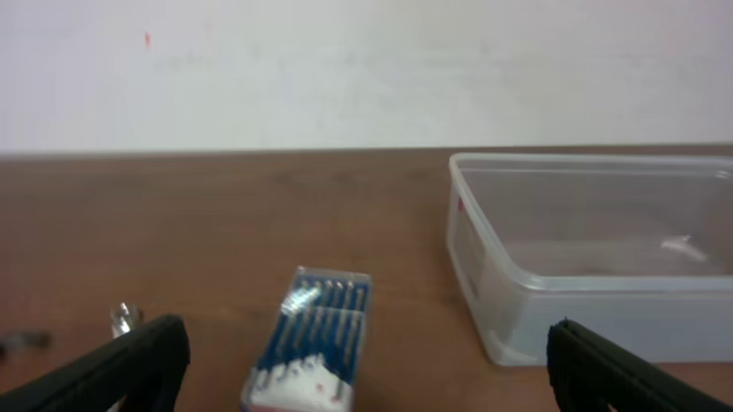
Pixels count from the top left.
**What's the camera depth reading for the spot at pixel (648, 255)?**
Roughly 402 mm from the viewpoint.

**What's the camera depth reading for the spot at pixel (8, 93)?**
523 mm from the camera.

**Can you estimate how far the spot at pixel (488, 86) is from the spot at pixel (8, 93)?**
That's roughly 702 mm.

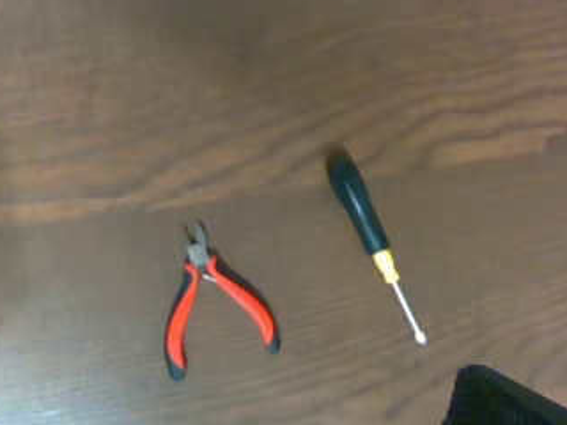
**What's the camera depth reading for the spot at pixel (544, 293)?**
Roughly 491 mm from the viewpoint.

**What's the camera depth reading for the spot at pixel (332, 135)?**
466 mm from the camera.

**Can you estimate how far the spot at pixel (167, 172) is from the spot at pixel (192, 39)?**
That's roughly 110 mm.

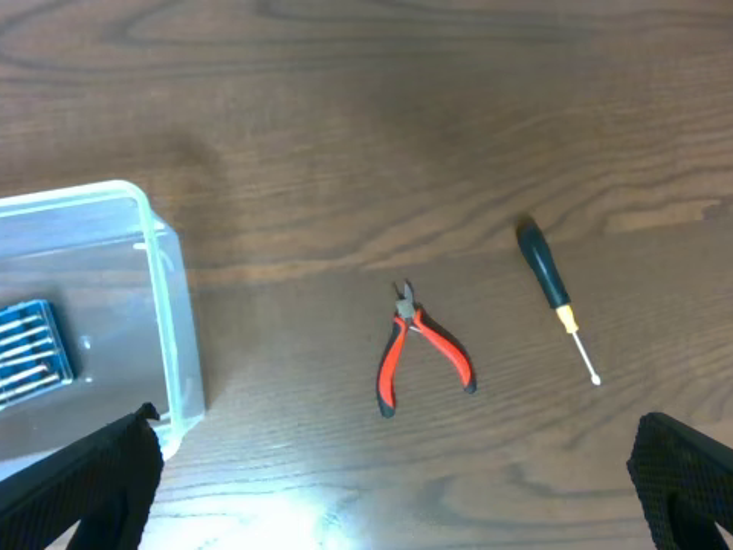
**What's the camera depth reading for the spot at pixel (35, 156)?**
Roughly 439 mm from the viewpoint.

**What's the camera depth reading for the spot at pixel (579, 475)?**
412 mm from the camera.

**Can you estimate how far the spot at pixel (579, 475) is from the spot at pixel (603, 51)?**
That's roughly 397 mm.

